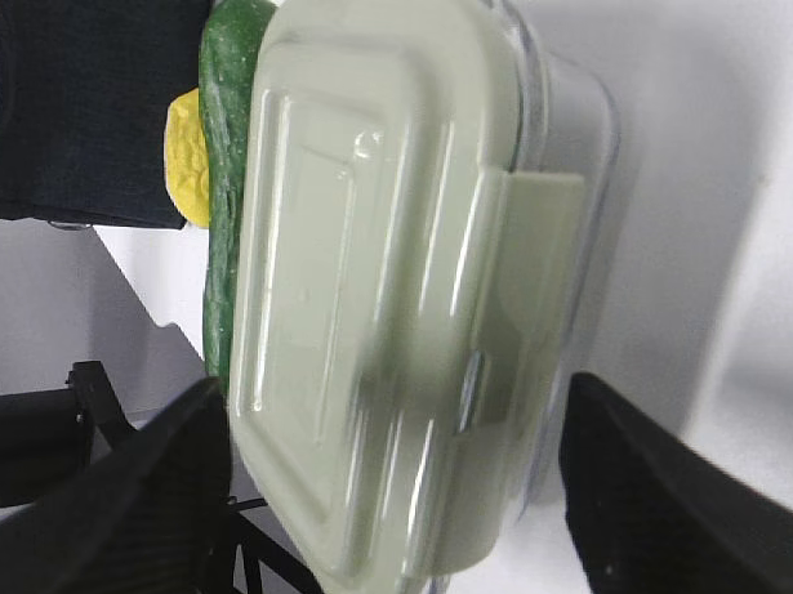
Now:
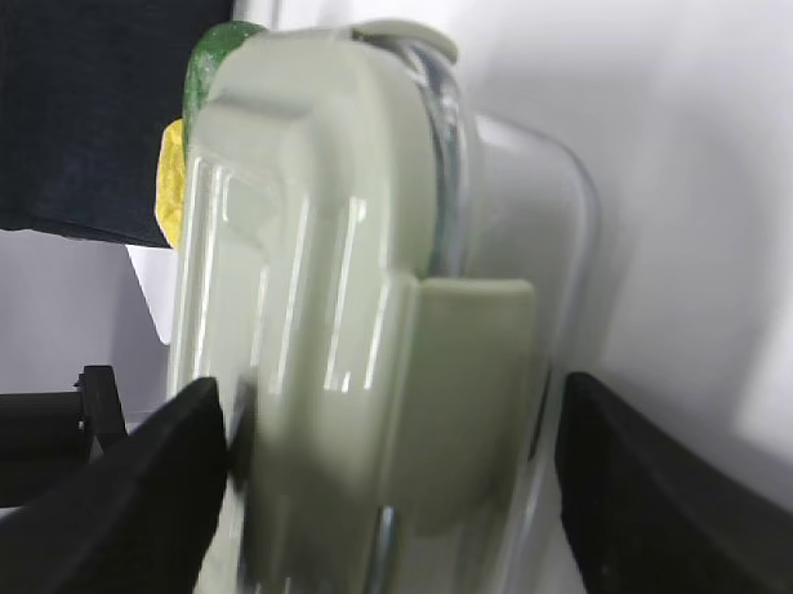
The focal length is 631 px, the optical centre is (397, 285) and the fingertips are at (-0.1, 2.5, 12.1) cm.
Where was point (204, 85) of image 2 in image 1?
[219, 54]
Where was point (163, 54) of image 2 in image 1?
[152, 40]
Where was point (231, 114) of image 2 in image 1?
[301, 50]
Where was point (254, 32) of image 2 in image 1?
[261, 4]
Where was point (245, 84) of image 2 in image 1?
[319, 22]
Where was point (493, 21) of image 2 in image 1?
out of view
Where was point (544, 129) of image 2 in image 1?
[575, 59]
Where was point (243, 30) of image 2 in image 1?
[250, 2]
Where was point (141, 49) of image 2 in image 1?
[132, 36]
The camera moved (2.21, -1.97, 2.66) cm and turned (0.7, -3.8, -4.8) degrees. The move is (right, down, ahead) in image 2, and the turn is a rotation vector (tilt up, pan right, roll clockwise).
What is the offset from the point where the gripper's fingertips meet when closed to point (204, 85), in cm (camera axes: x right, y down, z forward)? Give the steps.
Same point in image 1: (219, 54)
Lens distortion: small
With the camera's turn undone = (219, 54) rotated by (-0.7, 3.8, 4.8) degrees = (283, 54)
Shift in x = 283 - 204 = 79 px
Pixels from centre = 283 - 397 = -114 px
Depth = (focal length * move right - pixels from centre * move ahead) / shift = (631 * 2.21 - (-114) * 2.66) / 79 = (1394.51 - (-303.24)) / 79 = 1697.75 / 79 = 21.5 cm
Right of the camera = (x - centre x) * depth / focal length = (204 - 397) * 21.5 / 631 = -6.6 cm
Down from the camera = (y - centre y) * depth / focal length = (85 - 285) * 21.5 / 631 = -6.8 cm
Offset = (right, down, depth) - fingertips = (-6.6, -6.8, 21.5) - (-0.1, 2.5, 12.1) = (-6.5, -9.3, 9.4) cm
Between the fingers? no
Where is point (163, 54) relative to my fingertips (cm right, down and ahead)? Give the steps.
Same point in image 1: (152, 40)
Lens distortion: small
With the camera's turn undone = (152, 40) rotated by (-0.7, 3.8, 4.8) degrees = (220, 37)
Shift in x = 220 - 163 = 57 px
Pixels from centre = 220 - 397 = -177 px
Depth = (focal length * move right - pixels from centre * move ahead) / shift = (631 * 2.21 - (-177) * 2.66) / 57 = (1394.51 - (-470.82)) / 57 = 1865.33 / 57 = 32.7 cm
Right of the camera ≈ -12.0 cm
Down from the camera ≈ -11.8 cm
Offset = (right, down, depth) - fingertips = (-12.0, -11.8, 32.7) - (-0.1, 2.5, 12.1) = (-11.9, -14.3, 20.6) cm
Between the fingers? no
